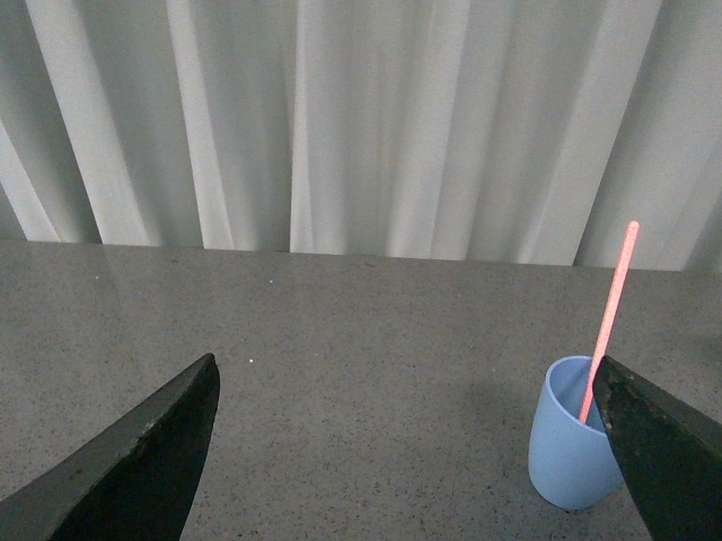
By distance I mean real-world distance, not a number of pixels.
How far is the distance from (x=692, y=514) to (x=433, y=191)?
0.56 metres

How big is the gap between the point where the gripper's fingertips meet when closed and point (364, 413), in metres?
0.34

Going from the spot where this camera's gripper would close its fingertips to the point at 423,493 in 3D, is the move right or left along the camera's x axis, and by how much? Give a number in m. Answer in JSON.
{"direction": "right", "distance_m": 0.041}

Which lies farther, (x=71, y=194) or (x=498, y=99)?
(x=71, y=194)

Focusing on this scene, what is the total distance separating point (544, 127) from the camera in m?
0.58

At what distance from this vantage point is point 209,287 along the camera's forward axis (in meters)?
0.59

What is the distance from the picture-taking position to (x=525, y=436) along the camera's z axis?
406mm

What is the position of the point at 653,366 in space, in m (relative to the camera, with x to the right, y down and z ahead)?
(0.324, 0.100, 0.492)

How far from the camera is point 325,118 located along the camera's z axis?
0.56 m

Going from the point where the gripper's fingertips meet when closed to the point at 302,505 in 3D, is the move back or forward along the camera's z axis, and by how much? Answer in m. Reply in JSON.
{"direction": "forward", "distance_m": 0.242}

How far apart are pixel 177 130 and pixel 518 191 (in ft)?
1.56

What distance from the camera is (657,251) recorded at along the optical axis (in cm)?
66.2

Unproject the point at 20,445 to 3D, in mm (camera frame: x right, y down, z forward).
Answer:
(-288, 144, 378)

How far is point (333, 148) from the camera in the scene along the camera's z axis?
584 millimetres

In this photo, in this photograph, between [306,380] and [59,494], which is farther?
[306,380]

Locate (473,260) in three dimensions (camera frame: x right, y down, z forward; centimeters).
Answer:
(17.3, -2.4, 69.3)

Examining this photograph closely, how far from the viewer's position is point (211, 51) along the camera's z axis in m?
0.51

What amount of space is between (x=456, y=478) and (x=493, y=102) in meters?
0.43

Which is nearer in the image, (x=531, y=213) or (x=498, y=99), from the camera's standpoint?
(x=498, y=99)

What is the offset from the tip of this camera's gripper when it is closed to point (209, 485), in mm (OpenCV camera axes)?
(-129, 145, 254)

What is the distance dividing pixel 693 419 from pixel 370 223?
2.004 ft

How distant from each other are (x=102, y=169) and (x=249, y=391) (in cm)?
38.7

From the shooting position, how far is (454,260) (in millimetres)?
681

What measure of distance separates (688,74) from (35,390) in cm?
78.9

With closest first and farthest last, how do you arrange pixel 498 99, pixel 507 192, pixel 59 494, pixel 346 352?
pixel 59 494, pixel 346 352, pixel 498 99, pixel 507 192

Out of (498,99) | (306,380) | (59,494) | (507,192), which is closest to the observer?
(59,494)

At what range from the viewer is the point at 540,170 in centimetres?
60.8
